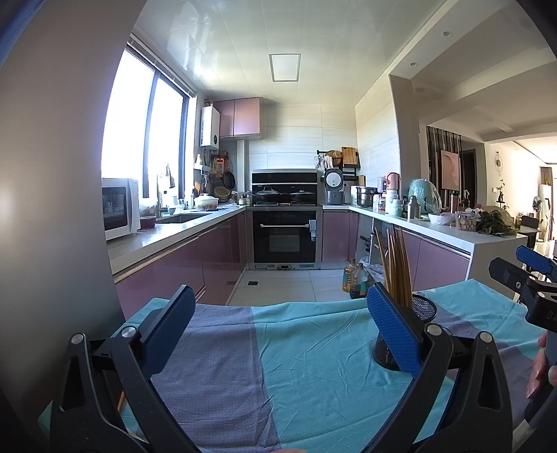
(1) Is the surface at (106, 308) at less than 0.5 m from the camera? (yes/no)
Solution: Yes
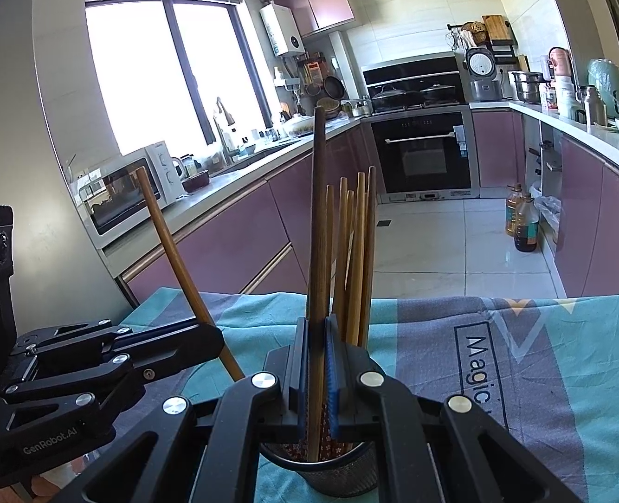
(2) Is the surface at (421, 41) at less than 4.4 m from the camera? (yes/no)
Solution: Yes
